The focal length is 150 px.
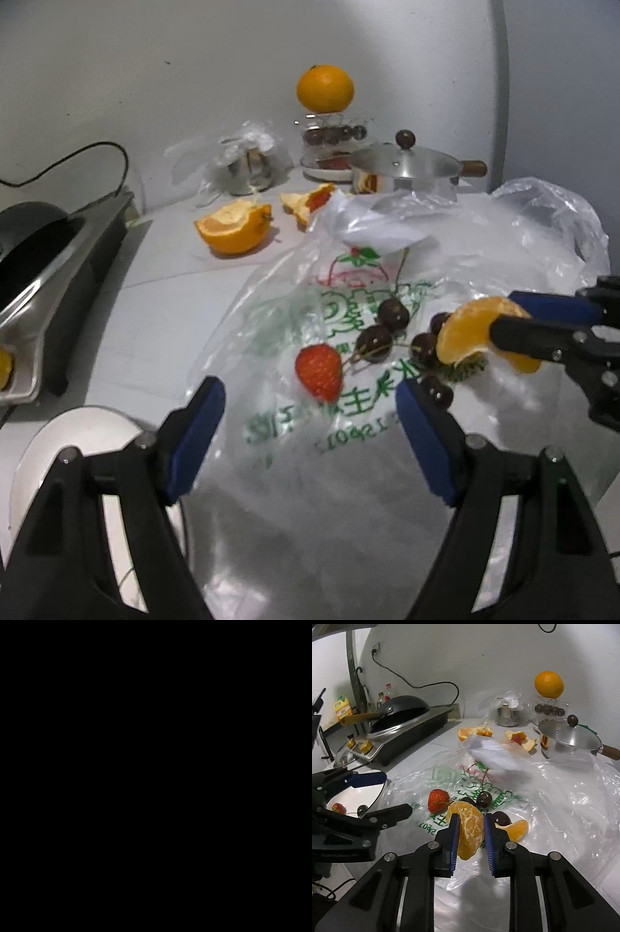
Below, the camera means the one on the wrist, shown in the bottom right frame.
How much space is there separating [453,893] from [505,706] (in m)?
0.503

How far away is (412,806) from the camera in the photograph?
9.91 inches

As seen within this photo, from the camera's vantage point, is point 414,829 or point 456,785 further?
point 456,785

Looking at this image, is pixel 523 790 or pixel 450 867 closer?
pixel 450 867

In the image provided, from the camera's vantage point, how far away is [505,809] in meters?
0.219

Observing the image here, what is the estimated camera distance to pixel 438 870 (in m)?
0.065

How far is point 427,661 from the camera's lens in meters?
0.543

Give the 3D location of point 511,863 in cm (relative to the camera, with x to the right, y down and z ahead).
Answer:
(2.4, 4.6, 6.6)

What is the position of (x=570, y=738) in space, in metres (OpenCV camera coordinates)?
(0.224, -0.086, 0.247)

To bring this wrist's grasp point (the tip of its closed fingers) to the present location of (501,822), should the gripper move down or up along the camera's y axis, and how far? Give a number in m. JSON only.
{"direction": "down", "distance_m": 0.021}

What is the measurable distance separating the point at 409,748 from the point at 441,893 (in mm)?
449

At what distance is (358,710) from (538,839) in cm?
134.7

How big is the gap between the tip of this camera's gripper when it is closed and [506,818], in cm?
7.5

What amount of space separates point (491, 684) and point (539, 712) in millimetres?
249

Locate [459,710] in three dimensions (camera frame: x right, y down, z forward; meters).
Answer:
(-0.032, -0.328, 0.661)

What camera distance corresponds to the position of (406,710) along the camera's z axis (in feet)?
1.666

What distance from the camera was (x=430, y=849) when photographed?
7.5 centimetres

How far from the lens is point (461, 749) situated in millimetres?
222

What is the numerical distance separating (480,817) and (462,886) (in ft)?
0.322

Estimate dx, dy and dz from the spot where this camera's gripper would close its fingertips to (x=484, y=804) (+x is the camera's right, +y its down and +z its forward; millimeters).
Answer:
(22, 2, 85)

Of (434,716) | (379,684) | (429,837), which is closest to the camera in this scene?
(429,837)

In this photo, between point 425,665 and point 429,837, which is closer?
point 429,837

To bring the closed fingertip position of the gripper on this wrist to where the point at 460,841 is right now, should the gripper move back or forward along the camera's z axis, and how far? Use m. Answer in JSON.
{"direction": "back", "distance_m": 0.020}

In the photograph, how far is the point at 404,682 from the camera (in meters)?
0.669

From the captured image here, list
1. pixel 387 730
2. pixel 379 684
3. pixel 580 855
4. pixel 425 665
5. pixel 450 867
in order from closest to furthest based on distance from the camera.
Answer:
pixel 450 867 → pixel 580 855 → pixel 387 730 → pixel 425 665 → pixel 379 684

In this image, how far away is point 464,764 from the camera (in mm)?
239

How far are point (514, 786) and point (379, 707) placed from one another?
2.102 feet
